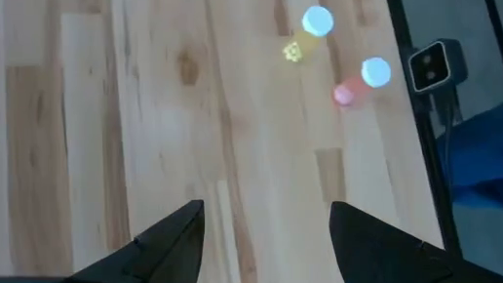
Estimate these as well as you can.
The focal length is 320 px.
Am I right that the labelled bottle near (317, 21) is wider than 0.01 meters? Write 1 for yes and 0 for no.
1
